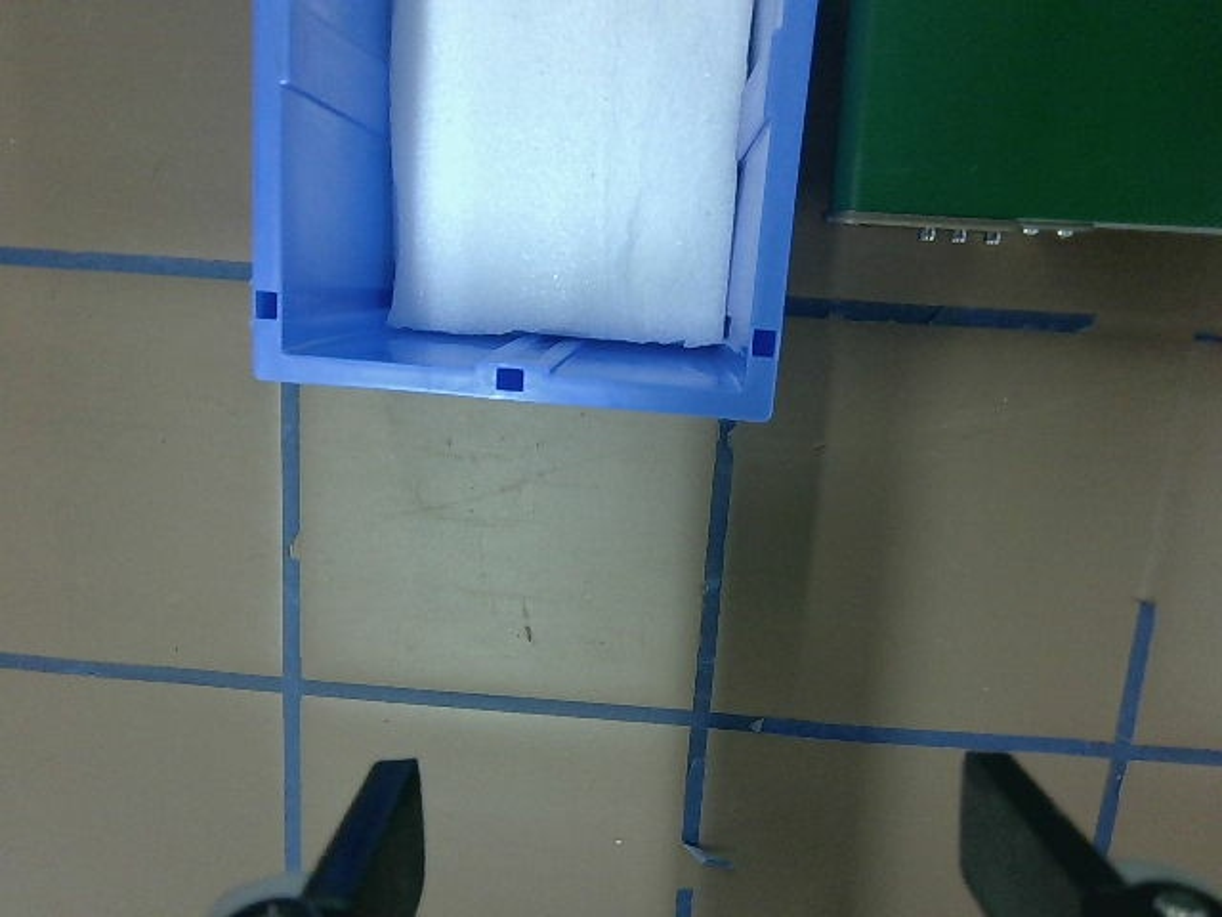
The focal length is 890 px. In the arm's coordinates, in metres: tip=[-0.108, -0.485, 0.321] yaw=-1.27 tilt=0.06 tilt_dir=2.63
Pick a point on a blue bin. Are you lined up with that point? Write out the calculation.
Blue bin: pixel (325, 199)
Spot straight below the gripper: (668, 475)
Offset right in the picture: about -0.141 m
Offset up in the picture: about 0.136 m
Picture right, in the arm's axes = (cos(yaw), sin(yaw)) = (cos(-1.27), sin(-1.27)) = (0.296, -0.955)
Picture up, in the arm's axes = (-sin(yaw), cos(yaw)) = (0.955, 0.296)
Move = offset right * picture right + offset up * picture up = -0.141 * (0.296, -0.955) + 0.136 * (0.955, 0.296) = (0.088, 0.175) m
Target = tip + move = (-0.108, -0.485) + (0.088, 0.175) = (-0.020, -0.310) m
Distance to move = sqrt(0.088^2 + 0.175^2) = 0.196 m
Lined up (within 0.02 m)? 0.196 >= 0.02, so no
